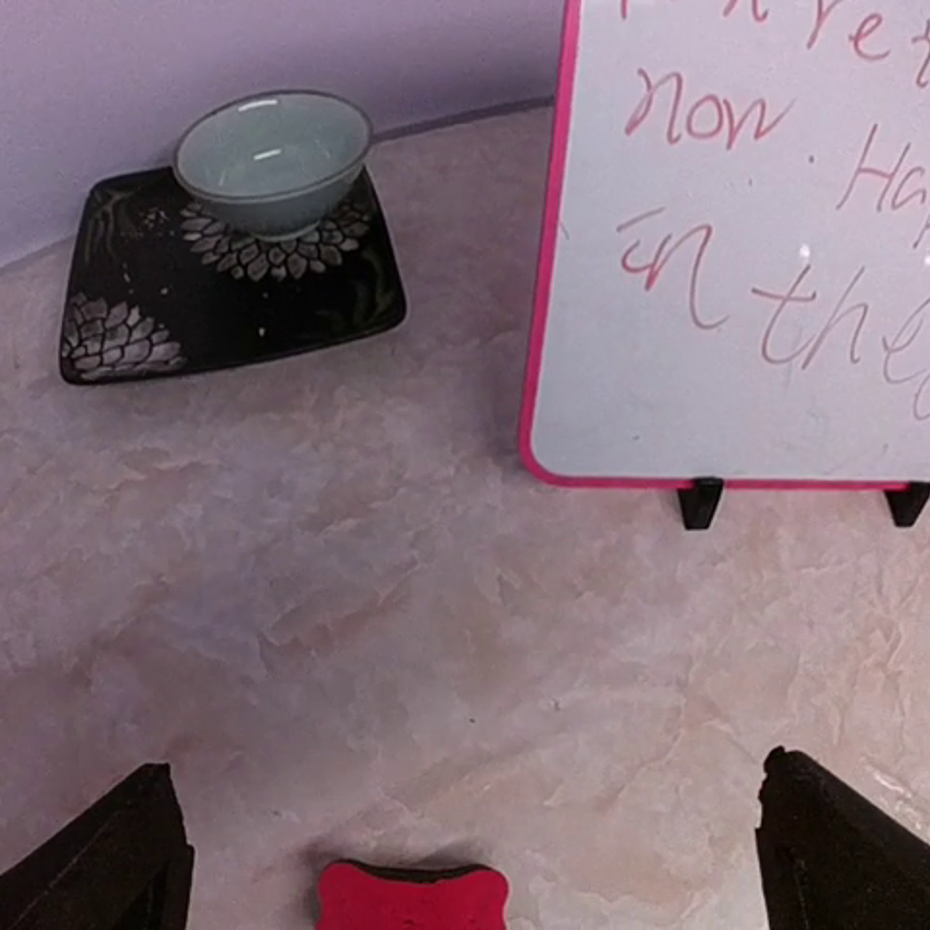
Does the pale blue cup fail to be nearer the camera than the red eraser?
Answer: yes
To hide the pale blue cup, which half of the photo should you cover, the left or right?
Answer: left
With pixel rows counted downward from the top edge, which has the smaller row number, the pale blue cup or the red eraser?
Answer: the pale blue cup
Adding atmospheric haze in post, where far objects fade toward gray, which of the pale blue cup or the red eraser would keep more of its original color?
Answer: the red eraser
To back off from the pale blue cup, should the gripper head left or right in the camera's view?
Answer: right
